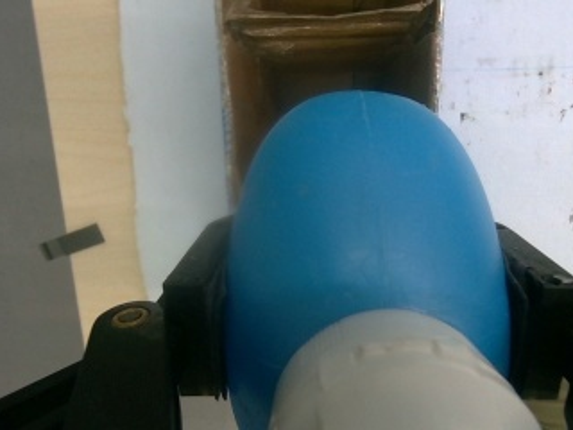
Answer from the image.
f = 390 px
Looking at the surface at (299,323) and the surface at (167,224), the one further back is the surface at (167,224).
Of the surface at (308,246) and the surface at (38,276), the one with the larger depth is the surface at (38,276).
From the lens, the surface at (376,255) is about 69 mm away.
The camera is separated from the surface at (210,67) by 356 mm.
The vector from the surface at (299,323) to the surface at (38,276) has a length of 1302 mm.
